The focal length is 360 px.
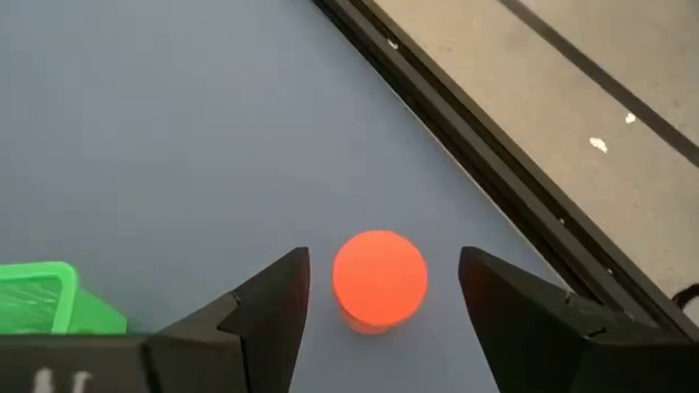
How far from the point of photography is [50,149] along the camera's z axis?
185 mm

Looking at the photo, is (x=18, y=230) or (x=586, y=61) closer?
(x=18, y=230)

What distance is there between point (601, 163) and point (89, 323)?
1.141 metres

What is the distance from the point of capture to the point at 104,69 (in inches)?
8.08

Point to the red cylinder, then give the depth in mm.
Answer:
(378,279), 102 mm

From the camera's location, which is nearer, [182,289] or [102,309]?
[102,309]

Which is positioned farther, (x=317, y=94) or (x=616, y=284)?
(x=317, y=94)

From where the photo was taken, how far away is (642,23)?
121.7 centimetres

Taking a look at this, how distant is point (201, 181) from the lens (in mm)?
179

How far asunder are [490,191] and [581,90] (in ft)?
3.747

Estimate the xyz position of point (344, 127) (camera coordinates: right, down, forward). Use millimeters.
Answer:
(-3, -37, 192)

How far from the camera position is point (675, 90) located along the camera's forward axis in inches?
43.40

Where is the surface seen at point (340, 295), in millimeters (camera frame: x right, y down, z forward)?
(-3, 28, 100)

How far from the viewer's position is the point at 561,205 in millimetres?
159

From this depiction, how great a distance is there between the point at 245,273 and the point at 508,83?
111.8 cm

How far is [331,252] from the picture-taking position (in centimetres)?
16.6

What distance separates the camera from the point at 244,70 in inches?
8.09

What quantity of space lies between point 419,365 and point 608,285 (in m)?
0.088
